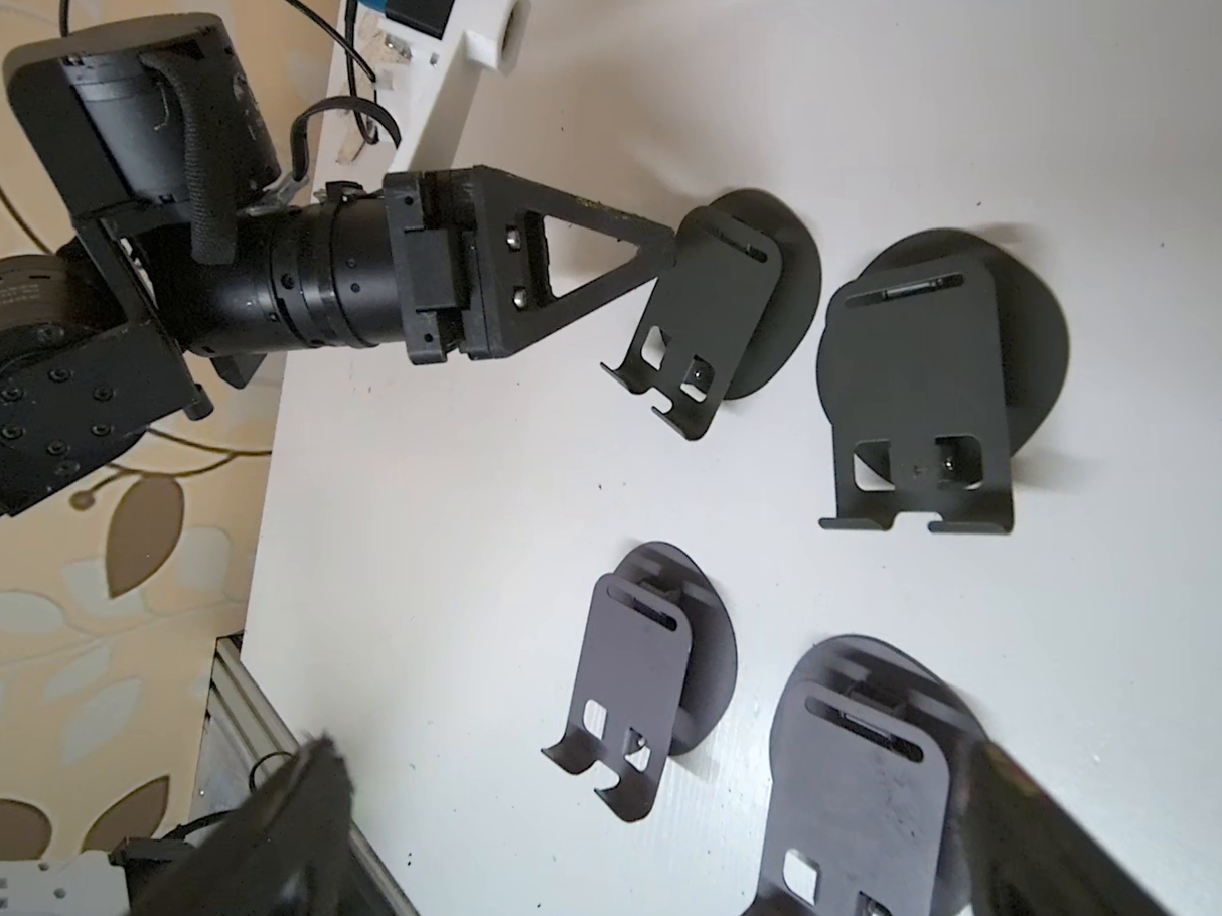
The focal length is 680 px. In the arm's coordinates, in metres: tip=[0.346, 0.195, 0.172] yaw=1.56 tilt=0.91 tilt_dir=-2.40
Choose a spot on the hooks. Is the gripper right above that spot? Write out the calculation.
Hooks: at (715, 294)
Spot straight below the gripper: (993, 637)
Offset right in the picture ≈ -0.099 m
Offset up in the picture ≈ 0.124 m
Picture right, in the arm's axes = (cos(yaw), sin(yaw)) = (cos(1.56), sin(1.56)) = (0.011, 1.000)
Picture up, in the arm's axes = (-sin(yaw), cos(yaw)) = (-1.000, 0.011)
Move = offset right · picture right + offset up · picture up = -0.099 · (0.011, 1.000) + 0.124 · (-1.000, 0.011) = (-0.125, -0.098) m
Goal = tip + move = (0.346, 0.195) + (-0.125, -0.098) = (0.221, 0.097) m
Distance to move = √((-0.125)² + (-0.098)²) = 0.159 m
Lined up (within 0.02 m)? 0.159 ≥ 0.02, so no
